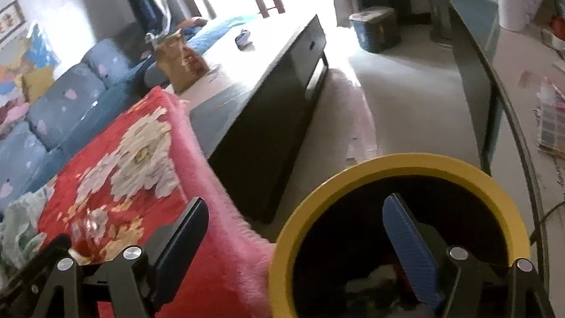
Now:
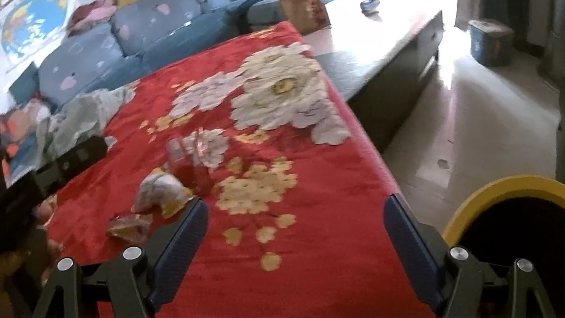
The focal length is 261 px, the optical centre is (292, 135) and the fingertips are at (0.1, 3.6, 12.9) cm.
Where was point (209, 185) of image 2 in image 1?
[98, 251]
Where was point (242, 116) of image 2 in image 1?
[117, 190]
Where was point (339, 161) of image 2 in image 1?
[169, 209]
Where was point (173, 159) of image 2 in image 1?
[74, 238]
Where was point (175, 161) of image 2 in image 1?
[75, 240]
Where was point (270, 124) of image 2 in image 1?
[132, 191]
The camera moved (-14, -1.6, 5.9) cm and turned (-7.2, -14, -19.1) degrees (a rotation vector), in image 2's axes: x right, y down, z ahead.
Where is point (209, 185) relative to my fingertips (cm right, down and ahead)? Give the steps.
Match in image 1: (98, 251)
Lens distortion: too large to triangulate
Depth by eye ≈ 26.8 cm
Right of the camera ≈ -9.0 cm
Down from the camera ≈ 5.4 cm
From the fingertips = (right, down, depth) - fingertips = (-9.0, 5.4, 26.8) - (0.1, 3.6, 12.9) = (-9.1, 1.8, 13.9) cm
Is that point where the fingertips would close? no
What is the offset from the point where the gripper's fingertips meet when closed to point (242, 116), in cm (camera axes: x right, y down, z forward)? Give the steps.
Match in image 1: (117, 190)
Lens distortion: too large to triangulate
Depth by eye ≈ 37.7 cm
Right of the camera ≈ -7.4 cm
Down from the camera ≈ -2.7 cm
From the fingertips = (right, down, depth) - fingertips = (-7.4, -2.7, 37.7) - (0.1, 3.6, 12.9) = (-7.5, -6.3, 24.8) cm
Is that point where the fingertips would close? no
